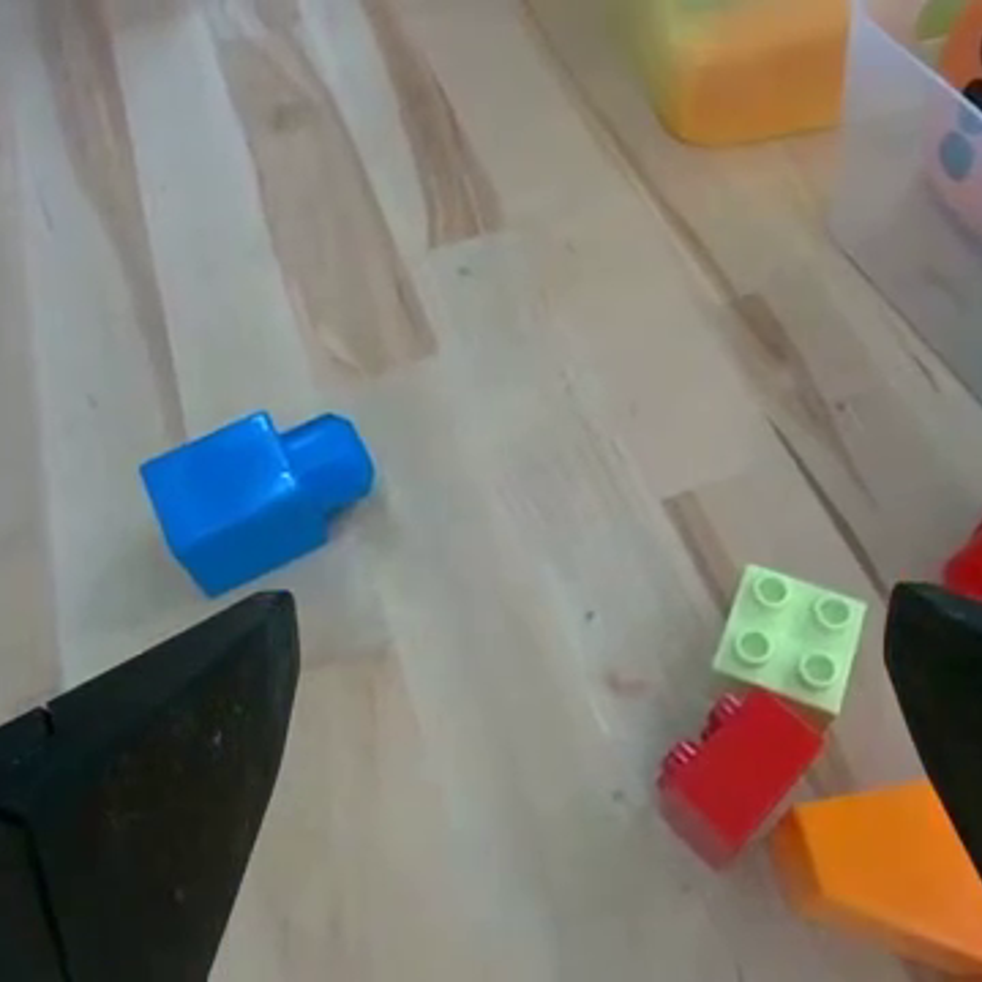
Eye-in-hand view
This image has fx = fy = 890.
(1) which direction does the blue block seen at <252, 486> need to be dragged to reach the red block seen at <732, 773>, right or left?
Solution: right
(2) answer left or right: which way must the light green block seen at <792, 631> move to be horizontally centred in the image?
Solution: left
(3) To end up at the blue block seen at <252, 486>, should the orange block seen at <876, 871> be nudged left or right?
Solution: left
(4) Toward the orange block seen at <876, 871> in the image: is the light green block seen at <792, 631> moved up or down?
Solution: down
(5) Would a 10 cm forward shift leave the gripper's fingertips beyond the red block seen at <732, 773>?
Solution: yes
